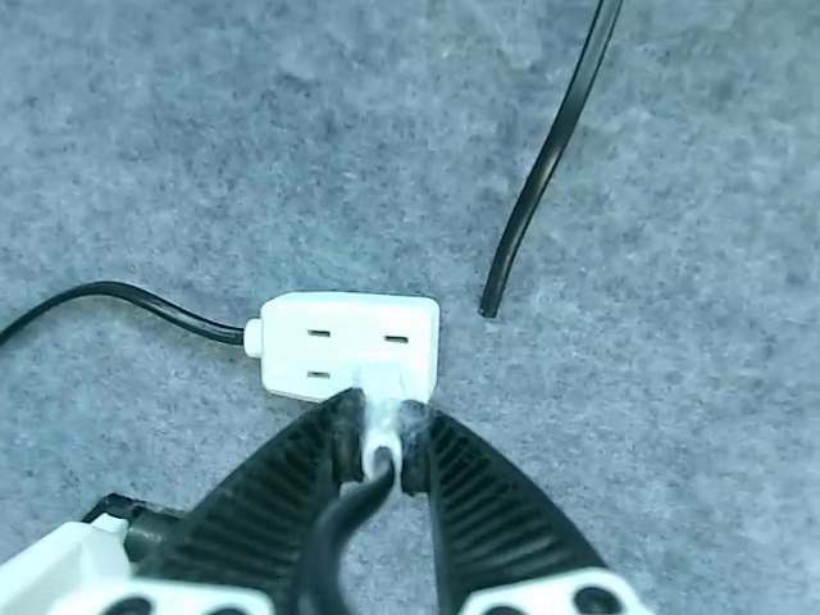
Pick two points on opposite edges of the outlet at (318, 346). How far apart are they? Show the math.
Physical size: about 5.8 cm
Edge pixels: (243, 346), (438, 348)
Apparent size = sqrt((438 - 243)^2 + (348 - 346)^2) = 195 px
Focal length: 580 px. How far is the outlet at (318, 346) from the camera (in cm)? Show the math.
Depth = focal length * physical size / apparent size = 580 * 5.8 / 195 = 17.3 cm
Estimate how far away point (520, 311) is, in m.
0.17
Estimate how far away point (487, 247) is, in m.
0.16
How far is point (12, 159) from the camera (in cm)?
18.2
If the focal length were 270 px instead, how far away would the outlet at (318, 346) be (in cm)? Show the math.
Depth = focal length * physical size / apparent size = 270 * 5.8 / 195 = 8.0 cm
